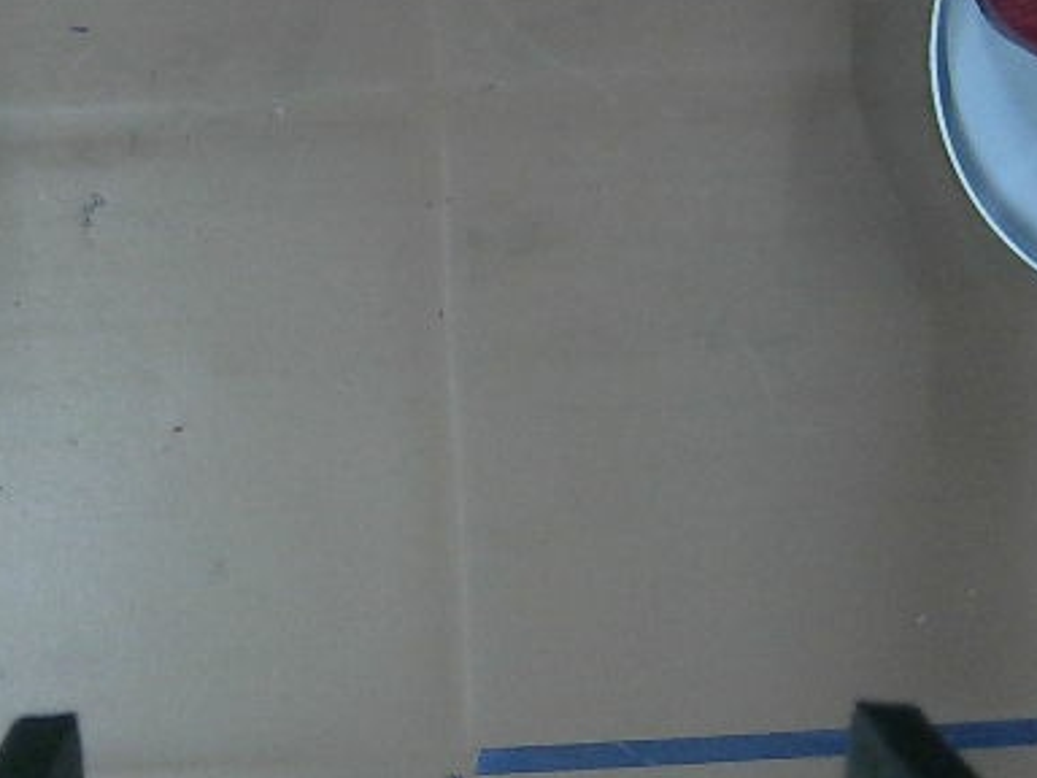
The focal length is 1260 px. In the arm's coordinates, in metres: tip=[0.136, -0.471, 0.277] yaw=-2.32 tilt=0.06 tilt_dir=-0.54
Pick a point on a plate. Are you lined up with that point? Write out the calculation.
Plate: pixel (1011, 149)
Spot straight below the gripper: (412, 412)
Error right in the picture ≈ 0.201 m
Error up in the picture ≈ 0.085 m
Picture right, in the arm's axes = (cos(yaw), sin(yaw)) = (cos(-2.32), sin(-2.32)) = (-0.681, -0.732)
Picture up, in the arm's axes = (-sin(yaw), cos(yaw)) = (0.732, -0.681)
Move = error right × picture right + error up × picture up = 0.201 × (-0.681, -0.732) + 0.085 × (0.732, -0.681) = (-0.075, -0.205) m
Target = tip + move = (0.136, -0.471) + (-0.075, -0.205) = (0.061, -0.676) m
Distance to move = √((-0.075)² + (-0.205)²) = 0.218 m
Lined up (within 0.02 m)? 0.218 ≥ 0.02, so no
